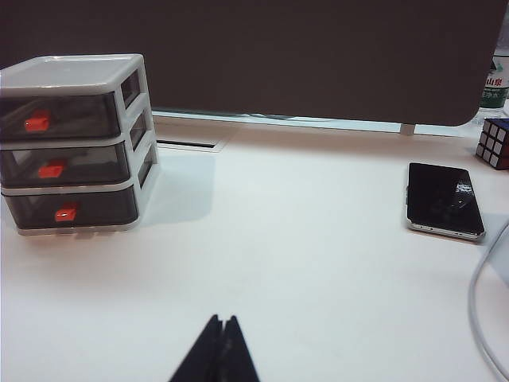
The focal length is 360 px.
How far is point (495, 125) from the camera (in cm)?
50.9
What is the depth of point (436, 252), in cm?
35.6
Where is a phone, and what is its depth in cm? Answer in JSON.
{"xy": [444, 201], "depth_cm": 42.0}
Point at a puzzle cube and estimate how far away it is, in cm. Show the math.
Position in the image: (493, 143)
Edges: (492, 118), (492, 166)
Span in the image = 166 - 118 = 48 px
True span: about 6.9 cm
Distance from the camera = focal length * true span / span in the image = 360 * 6.9 / 48 = 51.8 cm
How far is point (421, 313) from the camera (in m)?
0.289
